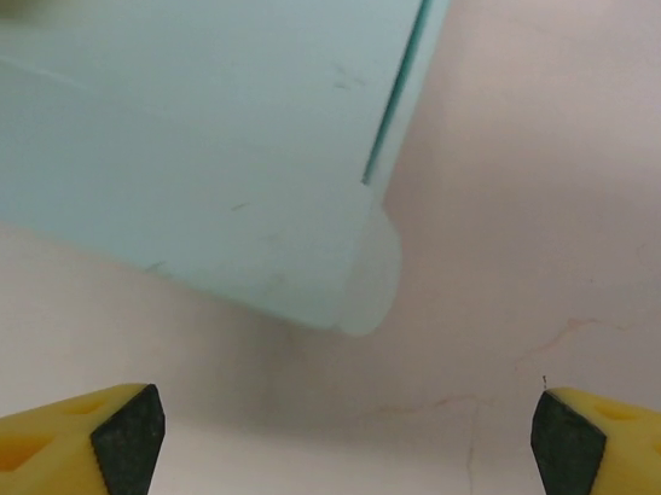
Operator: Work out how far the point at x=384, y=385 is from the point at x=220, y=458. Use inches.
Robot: Estimated: 2.3 in.
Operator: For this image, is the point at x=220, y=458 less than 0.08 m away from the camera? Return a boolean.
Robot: False
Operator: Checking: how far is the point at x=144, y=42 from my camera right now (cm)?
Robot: About 17.0 cm.
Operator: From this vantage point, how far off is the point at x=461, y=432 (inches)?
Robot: Depth: 6.5 in.
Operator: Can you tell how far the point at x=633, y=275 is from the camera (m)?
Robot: Around 0.186 m.
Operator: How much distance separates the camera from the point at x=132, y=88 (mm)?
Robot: 165 mm or so.
